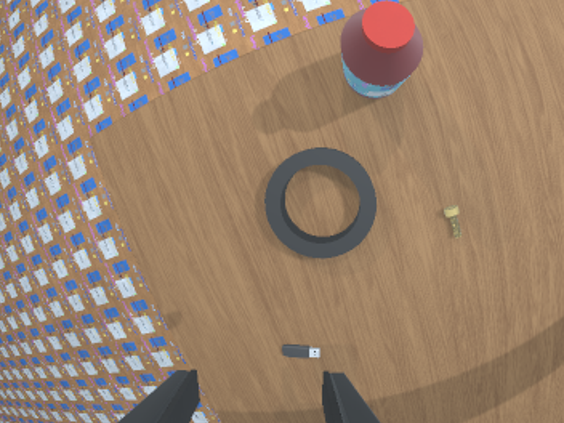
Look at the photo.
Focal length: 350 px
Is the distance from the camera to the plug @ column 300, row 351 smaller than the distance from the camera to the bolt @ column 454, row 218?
Nope.
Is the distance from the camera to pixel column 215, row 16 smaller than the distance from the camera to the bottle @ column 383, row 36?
Nope.
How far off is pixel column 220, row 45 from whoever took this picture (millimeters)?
1147 mm.
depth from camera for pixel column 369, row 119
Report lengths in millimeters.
324 mm.
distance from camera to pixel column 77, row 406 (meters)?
1.785 m.
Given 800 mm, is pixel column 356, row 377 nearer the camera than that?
Yep.
